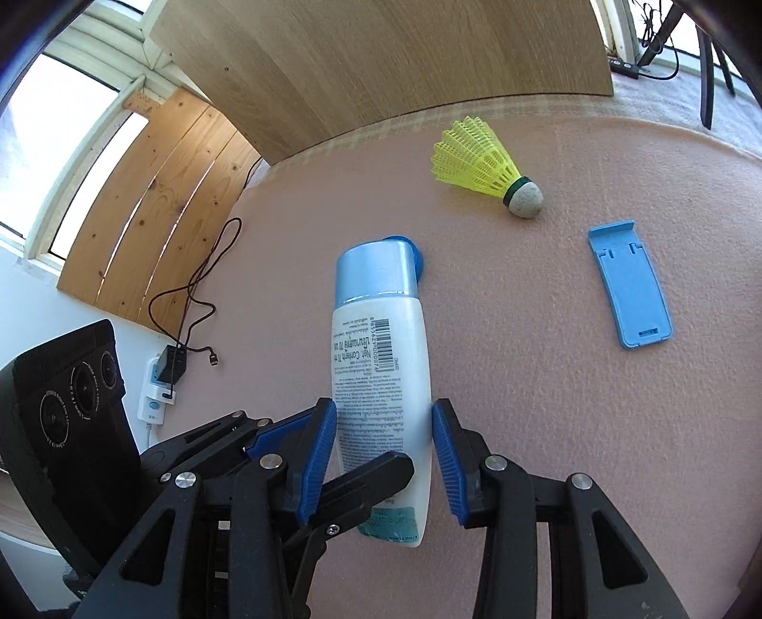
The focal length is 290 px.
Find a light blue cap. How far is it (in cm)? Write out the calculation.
Position in the image: (379, 267)
Edge pixels: (335, 276), (415, 267)
Size in the image = √((415 - 335)² + (276 - 267)²) = 81 px
Actual size ≈ 3.7 cm
Distance from the camera = focal length · actual size / size in the image = 290 · 3.7 / 81 = 13.2 cm
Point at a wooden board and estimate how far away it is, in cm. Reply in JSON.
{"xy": [271, 93], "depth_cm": 30.4}
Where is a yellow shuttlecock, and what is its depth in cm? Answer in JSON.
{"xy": [469, 157], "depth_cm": 16.5}
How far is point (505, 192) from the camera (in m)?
0.165
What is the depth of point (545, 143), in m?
0.182
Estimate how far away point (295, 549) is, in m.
0.067
